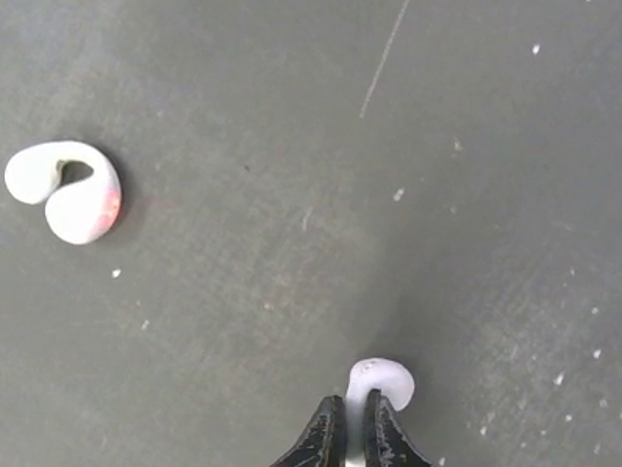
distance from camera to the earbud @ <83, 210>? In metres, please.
About 0.150 m.
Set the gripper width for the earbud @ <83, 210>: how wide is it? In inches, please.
About 0.8 in.
